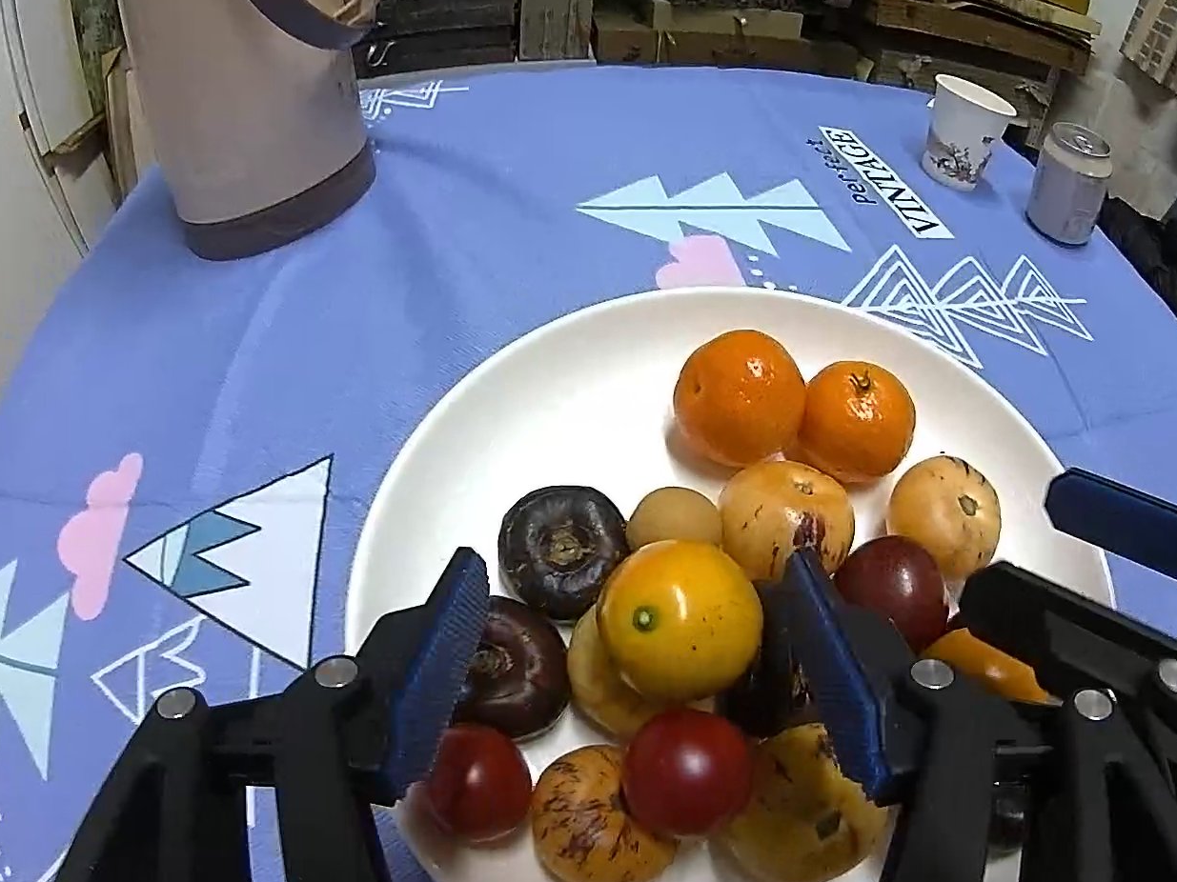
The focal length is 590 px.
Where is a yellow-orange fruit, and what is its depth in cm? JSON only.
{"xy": [680, 618], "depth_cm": 11.8}
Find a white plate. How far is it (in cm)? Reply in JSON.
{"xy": [540, 390], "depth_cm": 21.8}
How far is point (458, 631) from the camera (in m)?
0.094
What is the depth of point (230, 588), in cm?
17.9
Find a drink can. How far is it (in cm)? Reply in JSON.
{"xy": [1069, 185], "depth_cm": 34.2}
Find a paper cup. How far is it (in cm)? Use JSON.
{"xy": [966, 130], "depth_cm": 37.7}
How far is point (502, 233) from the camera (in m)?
0.325
